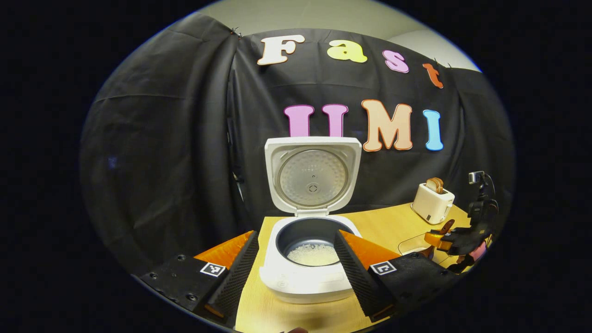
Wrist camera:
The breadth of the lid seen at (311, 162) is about 22.1 centimetres.
